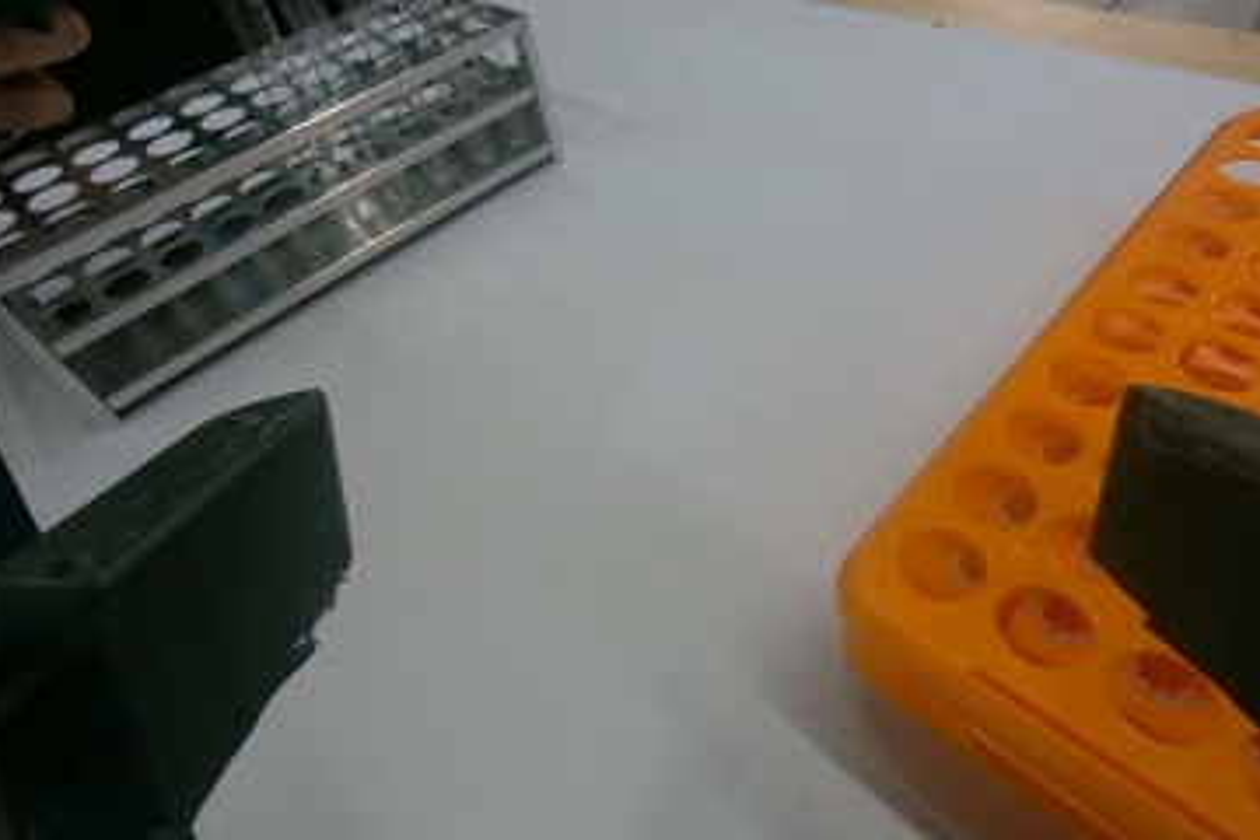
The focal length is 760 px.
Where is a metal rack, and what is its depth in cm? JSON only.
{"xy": [411, 117], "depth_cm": 34.2}
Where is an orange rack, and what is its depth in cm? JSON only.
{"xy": [1240, 306], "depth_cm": 19.8}
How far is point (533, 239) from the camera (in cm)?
35.0
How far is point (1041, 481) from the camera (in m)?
0.171
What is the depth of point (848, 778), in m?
0.180
